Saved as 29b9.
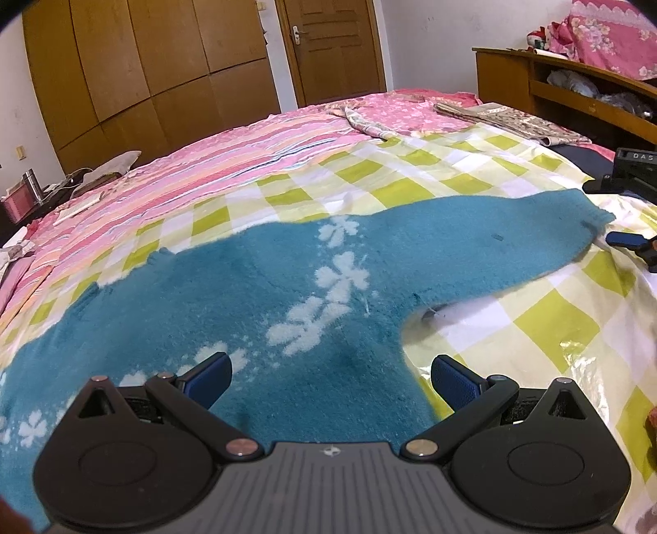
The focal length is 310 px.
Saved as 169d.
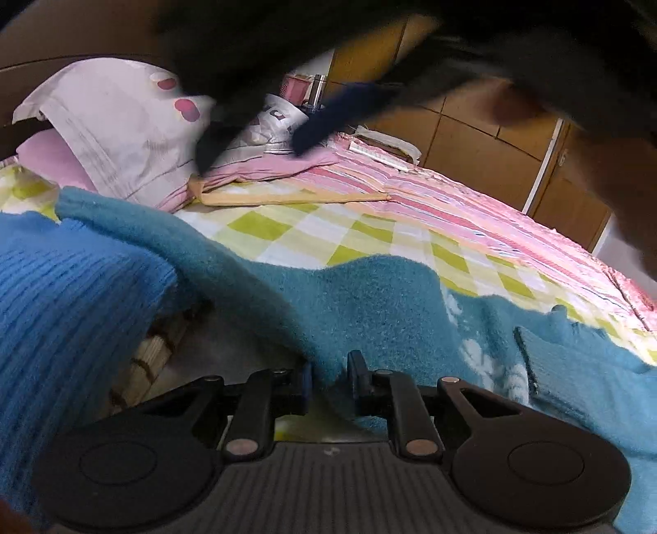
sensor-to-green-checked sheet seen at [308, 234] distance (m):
0.328
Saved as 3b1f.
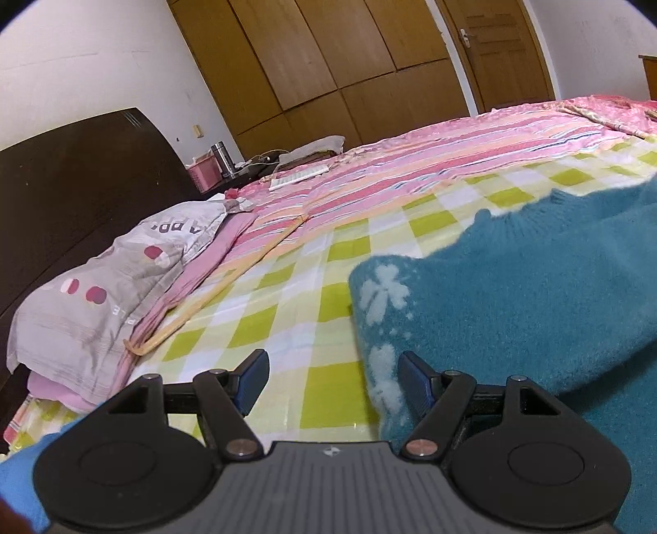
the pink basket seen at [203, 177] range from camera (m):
1.262
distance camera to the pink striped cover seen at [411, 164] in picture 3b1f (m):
0.628
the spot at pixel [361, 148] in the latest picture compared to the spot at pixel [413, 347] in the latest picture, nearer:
spot at pixel [413, 347] in the latest picture
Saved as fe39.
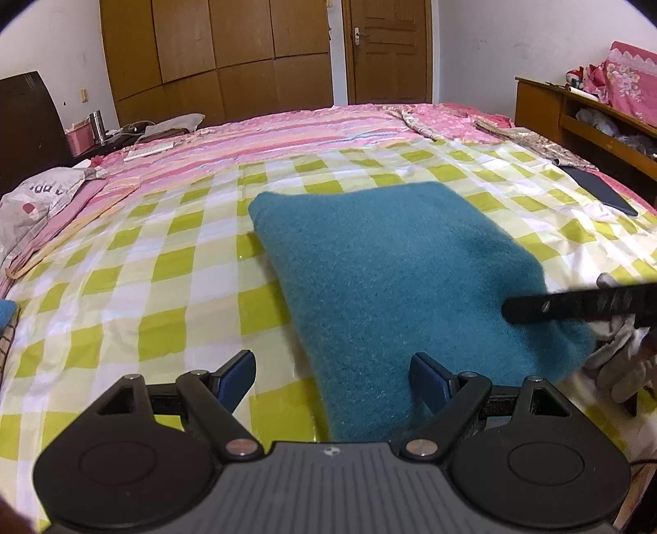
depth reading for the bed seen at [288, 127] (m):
0.871
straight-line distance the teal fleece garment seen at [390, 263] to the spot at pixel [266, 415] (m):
0.139
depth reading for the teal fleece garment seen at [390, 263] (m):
0.211
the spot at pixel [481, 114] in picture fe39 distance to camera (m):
1.028
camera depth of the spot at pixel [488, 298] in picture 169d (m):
0.267
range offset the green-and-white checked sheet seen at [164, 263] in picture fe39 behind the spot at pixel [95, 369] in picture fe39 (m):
0.114
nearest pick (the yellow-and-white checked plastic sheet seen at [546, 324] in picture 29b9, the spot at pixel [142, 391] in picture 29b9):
spot at pixel [142, 391] in picture 29b9
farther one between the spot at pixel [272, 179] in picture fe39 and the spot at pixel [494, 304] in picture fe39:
spot at pixel [272, 179] in picture fe39
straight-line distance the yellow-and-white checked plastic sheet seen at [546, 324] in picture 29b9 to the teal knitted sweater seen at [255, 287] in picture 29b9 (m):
0.226
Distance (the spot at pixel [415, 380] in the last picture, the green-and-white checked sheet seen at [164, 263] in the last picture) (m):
0.332
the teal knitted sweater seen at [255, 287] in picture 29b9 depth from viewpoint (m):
0.240
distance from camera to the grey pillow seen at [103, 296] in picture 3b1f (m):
0.373
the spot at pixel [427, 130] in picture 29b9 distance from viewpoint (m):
0.582
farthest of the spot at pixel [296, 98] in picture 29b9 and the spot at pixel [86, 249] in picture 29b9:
spot at pixel [296, 98] in picture 29b9
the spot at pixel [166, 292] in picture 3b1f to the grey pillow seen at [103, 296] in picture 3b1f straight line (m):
0.124
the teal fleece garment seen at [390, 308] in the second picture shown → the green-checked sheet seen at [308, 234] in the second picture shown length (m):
0.158
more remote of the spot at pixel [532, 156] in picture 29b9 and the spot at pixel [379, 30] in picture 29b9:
spot at pixel [379, 30] in picture 29b9
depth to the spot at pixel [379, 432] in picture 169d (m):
0.149
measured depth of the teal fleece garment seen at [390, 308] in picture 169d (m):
0.201
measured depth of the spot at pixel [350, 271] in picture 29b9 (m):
0.224
